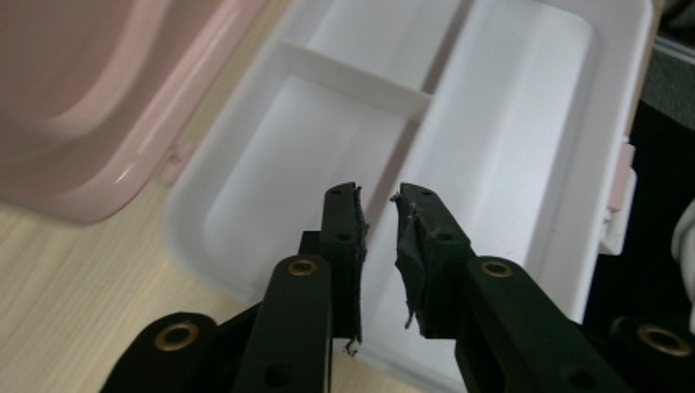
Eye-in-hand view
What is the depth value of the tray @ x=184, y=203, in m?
0.15 metres.
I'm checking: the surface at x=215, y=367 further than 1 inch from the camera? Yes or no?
Yes.
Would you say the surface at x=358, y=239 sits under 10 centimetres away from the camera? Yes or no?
Yes.
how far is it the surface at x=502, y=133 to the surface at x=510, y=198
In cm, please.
4 centimetres.
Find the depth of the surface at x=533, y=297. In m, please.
0.07 metres.
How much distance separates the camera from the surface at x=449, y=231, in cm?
8 centimetres.
